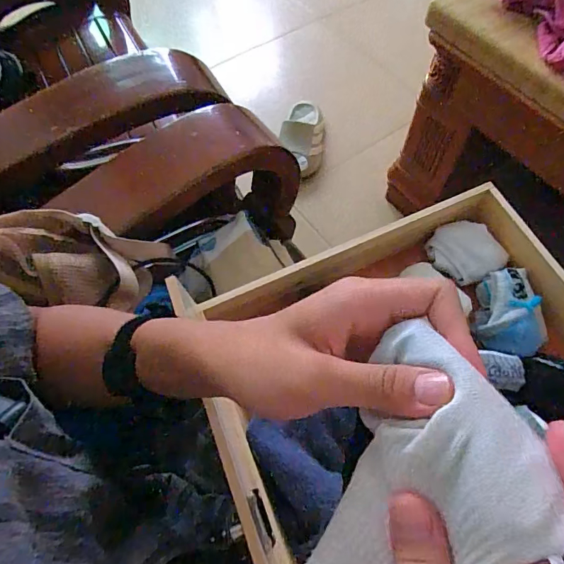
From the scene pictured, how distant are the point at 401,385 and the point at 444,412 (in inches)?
0.91

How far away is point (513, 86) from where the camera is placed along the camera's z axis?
704 millimetres

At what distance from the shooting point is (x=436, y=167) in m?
0.993

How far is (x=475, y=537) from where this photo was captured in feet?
0.558

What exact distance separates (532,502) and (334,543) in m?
0.096

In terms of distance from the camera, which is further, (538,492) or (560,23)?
(560,23)

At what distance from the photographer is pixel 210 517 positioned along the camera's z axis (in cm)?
41.6

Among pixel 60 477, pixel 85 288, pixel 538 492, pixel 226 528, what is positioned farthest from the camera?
pixel 85 288

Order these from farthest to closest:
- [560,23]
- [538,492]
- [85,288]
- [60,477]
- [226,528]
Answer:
1. [560,23]
2. [85,288]
3. [226,528]
4. [60,477]
5. [538,492]

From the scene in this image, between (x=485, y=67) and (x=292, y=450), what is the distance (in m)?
0.747

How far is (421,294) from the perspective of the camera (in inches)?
8.77

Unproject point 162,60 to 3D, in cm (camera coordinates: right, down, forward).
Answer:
(-18.7, -35.2, 65.8)

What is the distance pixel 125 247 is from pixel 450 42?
0.721 meters

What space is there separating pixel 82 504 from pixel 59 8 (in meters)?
1.196

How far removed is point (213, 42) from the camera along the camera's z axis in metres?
2.098

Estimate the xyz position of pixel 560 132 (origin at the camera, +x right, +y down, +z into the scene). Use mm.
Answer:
(475, -256, 677)

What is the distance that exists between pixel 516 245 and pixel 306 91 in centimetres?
146.5

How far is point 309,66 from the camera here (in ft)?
5.607

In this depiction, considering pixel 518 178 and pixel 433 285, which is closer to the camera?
pixel 433 285

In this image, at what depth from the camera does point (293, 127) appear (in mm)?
1304

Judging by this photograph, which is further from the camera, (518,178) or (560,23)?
(518,178)

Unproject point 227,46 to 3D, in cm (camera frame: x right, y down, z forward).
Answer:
(-27.5, -121.2, 210.3)

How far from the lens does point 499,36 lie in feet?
2.317
